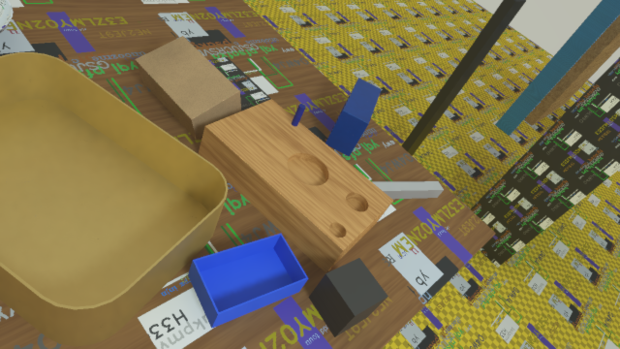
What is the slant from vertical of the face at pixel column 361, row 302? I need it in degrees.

90

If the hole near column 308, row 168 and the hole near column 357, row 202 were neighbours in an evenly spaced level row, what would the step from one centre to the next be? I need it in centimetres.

7.0

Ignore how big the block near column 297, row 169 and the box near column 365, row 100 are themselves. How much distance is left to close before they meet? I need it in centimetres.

5.7

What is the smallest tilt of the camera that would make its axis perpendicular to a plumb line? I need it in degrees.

41

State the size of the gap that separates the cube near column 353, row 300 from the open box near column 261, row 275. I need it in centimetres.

1.1

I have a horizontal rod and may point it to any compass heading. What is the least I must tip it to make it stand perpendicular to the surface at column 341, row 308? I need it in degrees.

0

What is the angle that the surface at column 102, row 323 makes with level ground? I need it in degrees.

90

